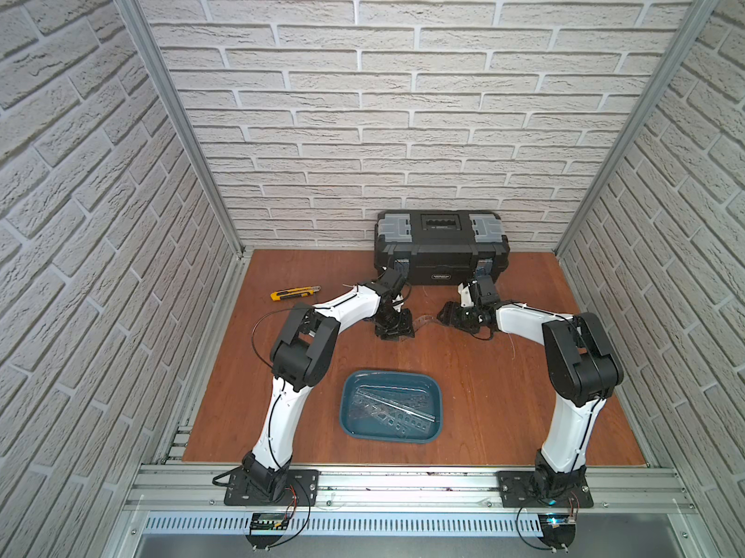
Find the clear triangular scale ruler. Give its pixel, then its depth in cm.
(398, 417), 85.4 cm
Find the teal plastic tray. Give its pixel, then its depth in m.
(376, 405), 0.873 m
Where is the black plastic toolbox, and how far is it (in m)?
(463, 248), 1.007 m
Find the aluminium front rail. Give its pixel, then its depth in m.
(342, 490), 0.769 m
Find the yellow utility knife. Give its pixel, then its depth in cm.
(288, 292), 109.8 cm
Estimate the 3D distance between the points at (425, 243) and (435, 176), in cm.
21.8
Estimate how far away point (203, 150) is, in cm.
97.0
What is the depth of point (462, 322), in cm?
90.9
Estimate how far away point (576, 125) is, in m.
0.917
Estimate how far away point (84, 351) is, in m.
0.619
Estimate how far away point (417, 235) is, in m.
1.026
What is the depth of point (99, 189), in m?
0.642
